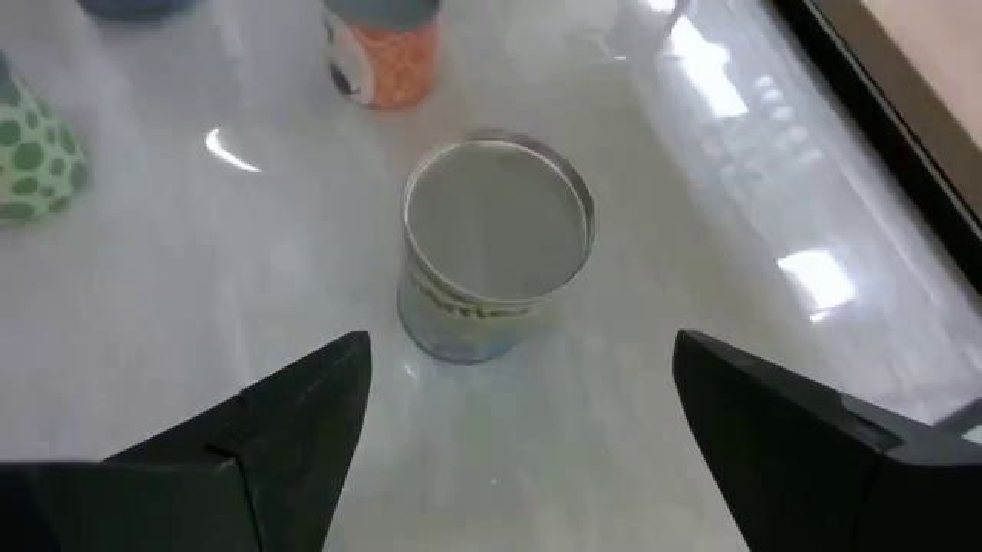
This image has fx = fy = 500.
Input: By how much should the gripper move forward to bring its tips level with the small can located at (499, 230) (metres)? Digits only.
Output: 0.064
